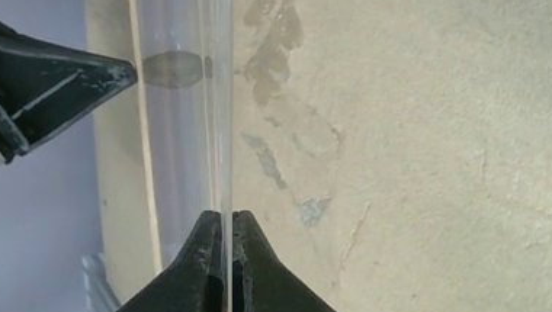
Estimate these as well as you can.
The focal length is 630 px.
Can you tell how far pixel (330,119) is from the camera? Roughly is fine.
27 centimeters.
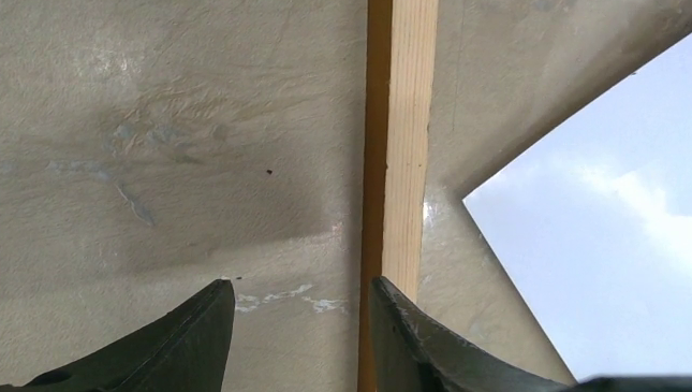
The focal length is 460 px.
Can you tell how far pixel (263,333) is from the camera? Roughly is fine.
18 centimeters.
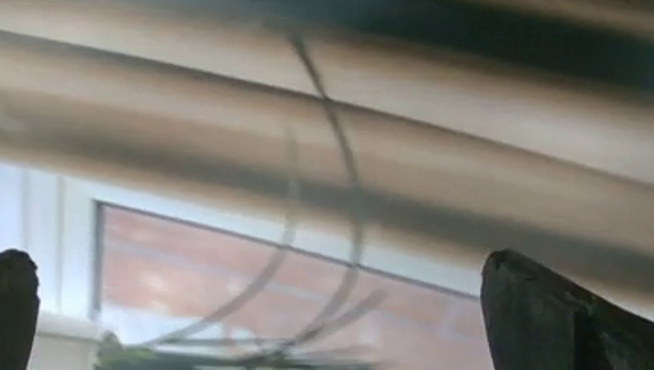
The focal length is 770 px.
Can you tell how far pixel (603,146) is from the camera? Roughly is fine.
20 centimeters.
